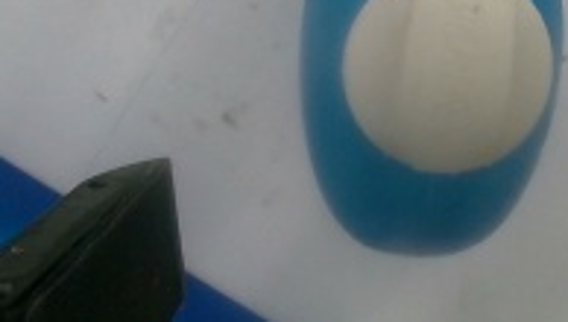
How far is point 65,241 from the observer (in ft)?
0.26

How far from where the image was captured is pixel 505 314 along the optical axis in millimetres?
309

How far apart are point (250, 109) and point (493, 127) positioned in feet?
0.69

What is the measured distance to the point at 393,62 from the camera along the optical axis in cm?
9.3

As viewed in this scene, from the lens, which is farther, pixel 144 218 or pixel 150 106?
pixel 150 106

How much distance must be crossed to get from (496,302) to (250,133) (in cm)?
14.8

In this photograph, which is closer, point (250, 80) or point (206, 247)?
point (250, 80)

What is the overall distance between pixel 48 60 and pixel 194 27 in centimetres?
6.8

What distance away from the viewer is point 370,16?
0.317 feet

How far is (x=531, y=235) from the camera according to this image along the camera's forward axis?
0.30 meters

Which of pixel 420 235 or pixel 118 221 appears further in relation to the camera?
pixel 420 235

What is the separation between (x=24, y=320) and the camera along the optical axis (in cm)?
6.6

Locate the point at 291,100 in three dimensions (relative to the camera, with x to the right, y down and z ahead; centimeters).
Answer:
(0.4, -2.8, 29.5)

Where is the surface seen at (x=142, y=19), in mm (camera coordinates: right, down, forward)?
(-61, -63, 294)

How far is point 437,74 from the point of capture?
0.294ft

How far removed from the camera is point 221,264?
0.32 m

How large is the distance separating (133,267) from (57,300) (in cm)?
1.8

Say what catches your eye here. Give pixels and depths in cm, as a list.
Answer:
- blue bottle (431, 65): 8.9 cm
